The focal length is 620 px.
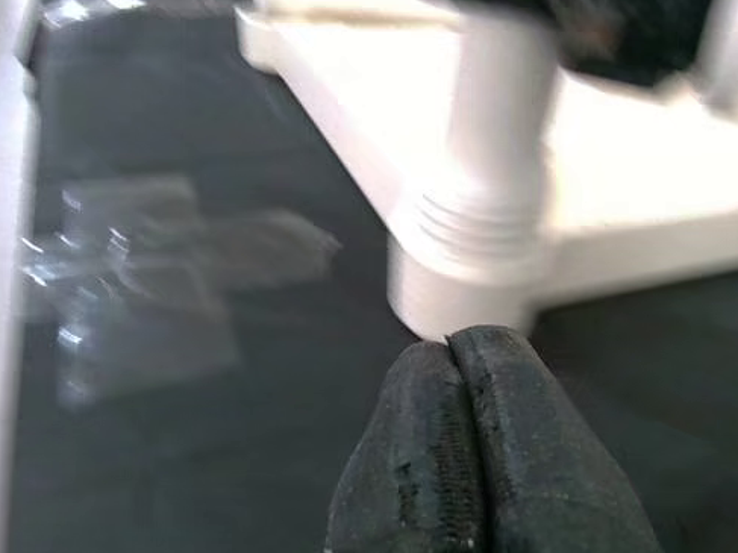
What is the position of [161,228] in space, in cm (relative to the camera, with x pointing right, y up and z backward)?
(-9.9, 2.3, -30.5)

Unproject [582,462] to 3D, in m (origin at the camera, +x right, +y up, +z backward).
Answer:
(0.022, -0.020, -0.062)

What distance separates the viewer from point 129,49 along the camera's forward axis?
1.649 ft

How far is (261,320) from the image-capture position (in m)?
0.252

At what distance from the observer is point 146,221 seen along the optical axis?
12.12 inches

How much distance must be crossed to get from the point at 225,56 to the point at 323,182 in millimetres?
220

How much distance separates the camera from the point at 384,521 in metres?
0.060

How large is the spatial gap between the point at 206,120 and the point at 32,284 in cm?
17.9

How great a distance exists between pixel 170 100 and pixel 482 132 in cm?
29.3

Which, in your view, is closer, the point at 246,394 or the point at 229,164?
the point at 246,394

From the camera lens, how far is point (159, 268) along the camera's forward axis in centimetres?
27.8

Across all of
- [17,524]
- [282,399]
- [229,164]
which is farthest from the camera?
[229,164]

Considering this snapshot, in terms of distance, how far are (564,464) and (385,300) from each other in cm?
20.5

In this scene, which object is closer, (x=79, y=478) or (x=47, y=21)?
(x=79, y=478)

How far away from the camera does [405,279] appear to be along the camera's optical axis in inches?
9.68

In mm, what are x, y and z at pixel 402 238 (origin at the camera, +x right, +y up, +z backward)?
(13, 14, -241)

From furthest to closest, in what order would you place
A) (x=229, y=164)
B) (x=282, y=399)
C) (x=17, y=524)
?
(x=229, y=164) → (x=282, y=399) → (x=17, y=524)

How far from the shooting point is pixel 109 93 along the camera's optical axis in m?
0.434

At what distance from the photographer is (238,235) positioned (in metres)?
0.302

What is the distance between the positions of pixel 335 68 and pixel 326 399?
0.261 metres

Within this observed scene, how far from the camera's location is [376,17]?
1.609ft

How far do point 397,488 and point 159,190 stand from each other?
30.0cm

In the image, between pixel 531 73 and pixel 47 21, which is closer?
pixel 531 73
